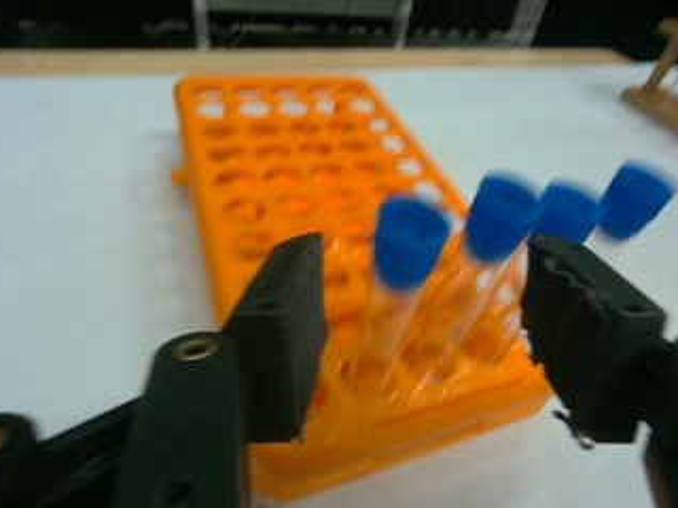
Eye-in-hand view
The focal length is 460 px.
depth at the spot at 310,432: 13.6 cm
Euclidean distance the spot at 556,405 to the tubes at 409,242: 15.4 cm
the spot at 670,428 to the spot at 573,200 dist: 6.8 cm
range to the tubes at 409,242: 9.5 cm
the spot at 261,288 camera distance: 8.3 cm
the spot at 498,360 distance to camera: 16.0 cm
nearer item, the spot at 448,157 vs the spot at 556,405: The spot at 556,405
extra depth of the spot at 573,200 over the spot at 670,428: 5.4 cm
